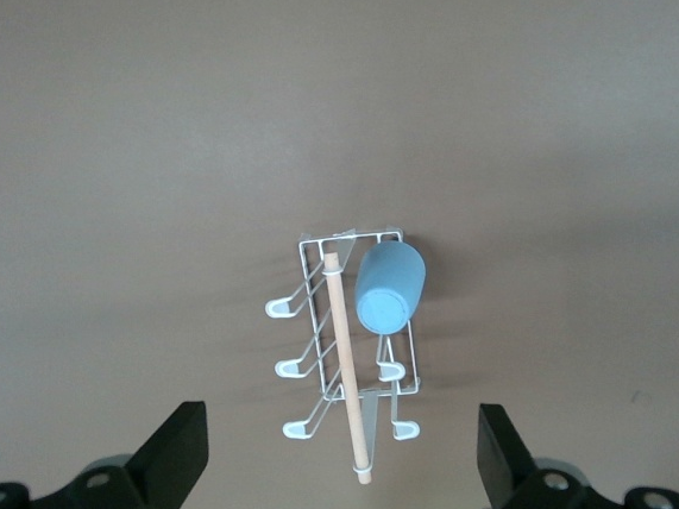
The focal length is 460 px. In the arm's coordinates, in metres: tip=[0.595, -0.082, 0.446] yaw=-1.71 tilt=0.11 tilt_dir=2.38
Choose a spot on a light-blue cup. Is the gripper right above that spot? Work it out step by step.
Light-blue cup: pixel (393, 269)
Where the gripper would land: (382, 258)
Gap right in the image ~ 0.012 m
Gap up in the image ~ -0.009 m
Image right, in the arm's axes = (cos(yaw), sin(yaw)) = (cos(-1.71), sin(-1.71)) = (-0.139, -0.990)
Image up, in the arm's axes = (-sin(yaw), cos(yaw)) = (0.990, -0.139)
Move = gap right * image right + gap up * image up = 0.012 * (-0.139, -0.990) + (-0.009) * (0.990, -0.139) = (-0.011, -0.011) m
Goal = tip + move = (0.595, -0.082) + (-0.011, -0.011) = (0.584, -0.093) m
Length of the move = sqrt((-0.011)**2 + (-0.011)**2) = 0.016 m
Lined up (within 0.02 m)? 0.016 < 0.02, so yes
